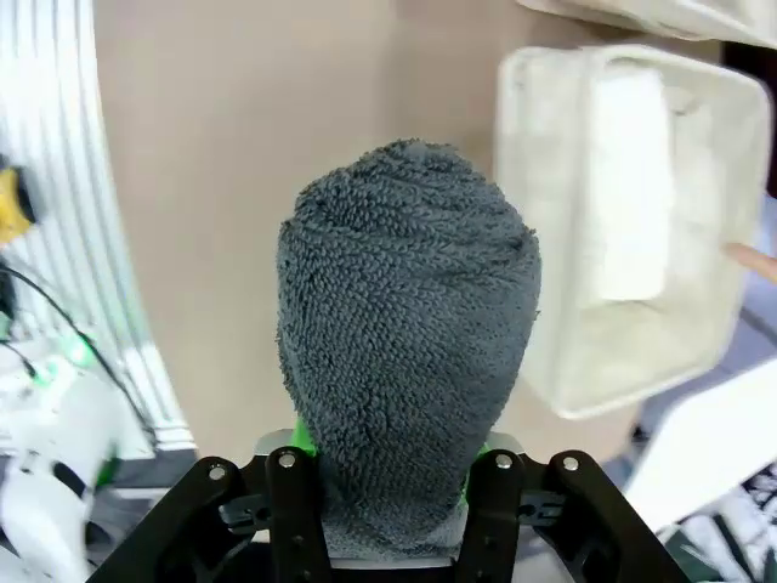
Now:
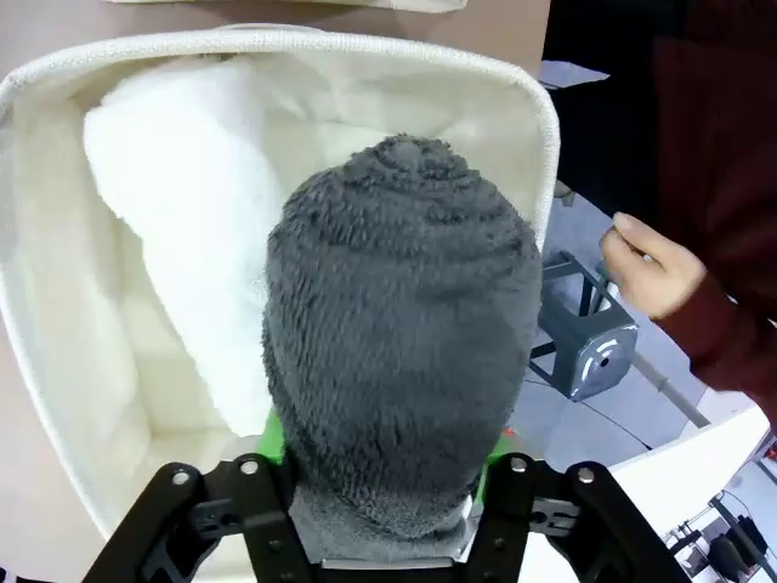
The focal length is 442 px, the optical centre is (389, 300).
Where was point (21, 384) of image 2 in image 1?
hidden
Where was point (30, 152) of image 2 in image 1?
[566, 94]
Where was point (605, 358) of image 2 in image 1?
hidden
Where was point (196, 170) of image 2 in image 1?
[640, 119]
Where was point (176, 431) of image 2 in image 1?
hidden
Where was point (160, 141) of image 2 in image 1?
[625, 102]
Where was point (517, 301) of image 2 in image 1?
moved
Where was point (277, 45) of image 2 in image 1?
[695, 68]
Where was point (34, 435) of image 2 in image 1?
hidden
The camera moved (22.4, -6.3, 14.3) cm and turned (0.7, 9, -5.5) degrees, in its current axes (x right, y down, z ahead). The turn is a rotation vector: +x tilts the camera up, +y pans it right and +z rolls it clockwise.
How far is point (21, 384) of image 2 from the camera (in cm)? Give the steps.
Match in image 1: hidden, so can't triangulate
Depth by eye ≈ 24.5 cm
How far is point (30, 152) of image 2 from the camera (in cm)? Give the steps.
Match in image 1: (566, 94)
Lens distortion: too large to triangulate
Depth by eye ≈ 12.3 cm
